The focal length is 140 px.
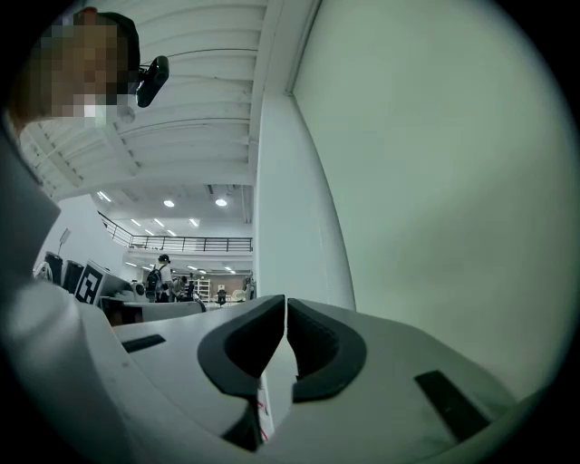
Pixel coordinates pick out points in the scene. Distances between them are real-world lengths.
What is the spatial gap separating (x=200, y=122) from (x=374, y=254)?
176.3 cm

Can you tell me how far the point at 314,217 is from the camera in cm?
36.8

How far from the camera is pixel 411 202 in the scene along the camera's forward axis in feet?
0.505

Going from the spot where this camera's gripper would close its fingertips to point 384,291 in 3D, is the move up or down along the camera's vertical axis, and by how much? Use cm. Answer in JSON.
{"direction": "down", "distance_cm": 5.4}

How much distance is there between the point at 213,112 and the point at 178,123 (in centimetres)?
42.1

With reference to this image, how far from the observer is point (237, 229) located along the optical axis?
4.379m

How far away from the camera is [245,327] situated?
6.6 cm

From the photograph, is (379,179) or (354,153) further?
(354,153)

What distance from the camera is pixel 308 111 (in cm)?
50.7

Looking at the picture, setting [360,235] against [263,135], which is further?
[263,135]

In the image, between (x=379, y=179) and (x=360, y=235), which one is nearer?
(x=379, y=179)

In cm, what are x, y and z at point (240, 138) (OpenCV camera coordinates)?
(-50.9, -103.7, 132.6)

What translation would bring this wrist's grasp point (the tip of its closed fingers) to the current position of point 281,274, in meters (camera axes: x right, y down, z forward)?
(-0.003, 0.042, 0.182)

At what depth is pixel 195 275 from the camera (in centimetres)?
441.6

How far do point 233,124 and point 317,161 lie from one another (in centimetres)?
128.1

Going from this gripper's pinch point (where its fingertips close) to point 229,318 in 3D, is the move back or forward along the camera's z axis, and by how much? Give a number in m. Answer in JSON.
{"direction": "back", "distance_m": 0.037}

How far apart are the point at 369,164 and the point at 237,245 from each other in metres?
4.855

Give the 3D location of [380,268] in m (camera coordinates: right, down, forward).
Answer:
(0.169, 0.069, 0.213)

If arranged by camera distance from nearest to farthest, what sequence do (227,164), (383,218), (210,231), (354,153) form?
(383,218) → (354,153) → (227,164) → (210,231)

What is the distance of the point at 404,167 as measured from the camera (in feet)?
0.520

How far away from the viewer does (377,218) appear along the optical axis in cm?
22.2

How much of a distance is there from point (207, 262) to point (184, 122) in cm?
453.9

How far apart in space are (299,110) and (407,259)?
35.74 inches

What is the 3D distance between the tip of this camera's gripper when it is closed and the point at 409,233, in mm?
200

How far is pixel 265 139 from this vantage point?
465 mm

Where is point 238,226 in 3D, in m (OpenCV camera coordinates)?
(-1.569, -0.142, 4.408)

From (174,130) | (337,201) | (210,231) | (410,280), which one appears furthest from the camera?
(210,231)
